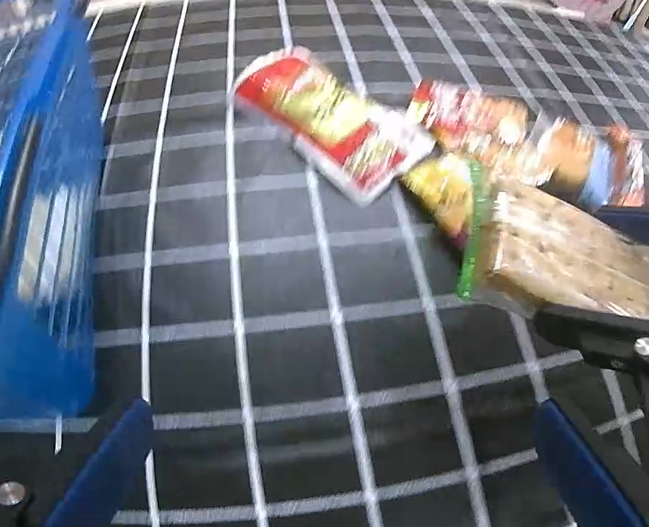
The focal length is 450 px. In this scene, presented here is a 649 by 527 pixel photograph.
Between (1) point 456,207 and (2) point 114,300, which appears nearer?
(2) point 114,300

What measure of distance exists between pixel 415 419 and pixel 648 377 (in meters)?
0.121

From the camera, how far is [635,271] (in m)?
0.156

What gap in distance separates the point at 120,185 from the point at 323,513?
0.230 metres

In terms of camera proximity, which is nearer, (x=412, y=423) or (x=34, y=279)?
(x=34, y=279)

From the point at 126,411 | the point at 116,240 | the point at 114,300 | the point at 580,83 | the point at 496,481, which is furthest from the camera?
the point at 580,83

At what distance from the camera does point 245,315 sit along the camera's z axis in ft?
0.756

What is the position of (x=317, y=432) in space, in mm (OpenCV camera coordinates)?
(-4, 79, 201)

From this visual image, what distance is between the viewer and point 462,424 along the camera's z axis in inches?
8.10

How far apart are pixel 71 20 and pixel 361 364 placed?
0.221 meters

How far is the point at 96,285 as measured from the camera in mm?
234

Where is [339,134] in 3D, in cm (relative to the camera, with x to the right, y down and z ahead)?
(1.0, -8.4, 28.4)

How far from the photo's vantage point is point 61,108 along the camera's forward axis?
0.573ft

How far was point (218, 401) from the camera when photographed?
0.676 feet

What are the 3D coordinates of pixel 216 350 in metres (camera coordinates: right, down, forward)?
(-0.054, 0.044, 0.220)

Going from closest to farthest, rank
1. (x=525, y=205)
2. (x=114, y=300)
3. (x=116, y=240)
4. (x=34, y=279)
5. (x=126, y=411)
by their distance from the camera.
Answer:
(x=126, y=411), (x=34, y=279), (x=525, y=205), (x=114, y=300), (x=116, y=240)

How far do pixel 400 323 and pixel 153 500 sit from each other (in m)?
0.153

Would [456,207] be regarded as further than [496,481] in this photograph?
Yes

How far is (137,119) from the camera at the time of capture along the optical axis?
30.6 centimetres

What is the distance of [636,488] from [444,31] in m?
0.442

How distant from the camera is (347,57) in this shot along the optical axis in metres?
0.358

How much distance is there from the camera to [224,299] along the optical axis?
235mm

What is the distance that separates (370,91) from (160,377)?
0.845ft
